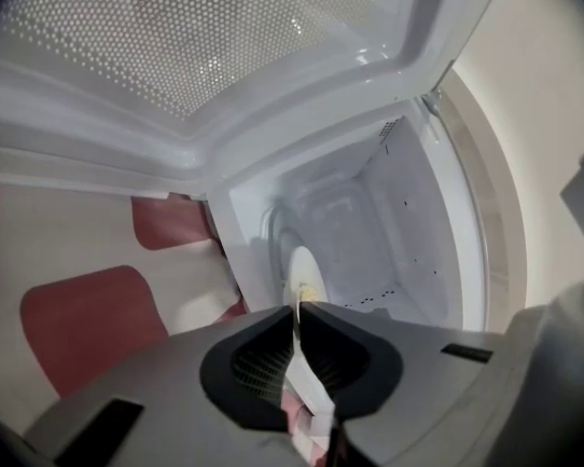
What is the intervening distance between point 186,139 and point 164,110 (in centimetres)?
2.6

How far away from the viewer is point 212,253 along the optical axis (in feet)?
0.531

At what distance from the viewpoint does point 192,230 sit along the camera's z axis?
146mm

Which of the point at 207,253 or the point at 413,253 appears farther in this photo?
the point at 413,253

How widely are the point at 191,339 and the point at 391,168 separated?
0.262 meters

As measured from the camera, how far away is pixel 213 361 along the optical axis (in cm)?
4.9

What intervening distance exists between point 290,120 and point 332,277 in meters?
0.361

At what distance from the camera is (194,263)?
0.137m

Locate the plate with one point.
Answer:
(302, 273)

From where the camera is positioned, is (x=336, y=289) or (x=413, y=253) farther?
(x=336, y=289)

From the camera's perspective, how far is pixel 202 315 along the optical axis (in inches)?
4.86

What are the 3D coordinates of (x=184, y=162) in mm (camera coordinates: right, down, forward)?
(-73, -48, 92)

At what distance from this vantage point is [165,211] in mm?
122

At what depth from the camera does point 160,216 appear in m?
0.115

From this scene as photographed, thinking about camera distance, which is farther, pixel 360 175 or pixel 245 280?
pixel 360 175

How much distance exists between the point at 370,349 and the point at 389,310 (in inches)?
12.40

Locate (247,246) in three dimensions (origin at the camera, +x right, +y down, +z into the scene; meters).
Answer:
(-0.042, 0.012, 0.148)

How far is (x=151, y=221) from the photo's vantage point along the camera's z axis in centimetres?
10.7
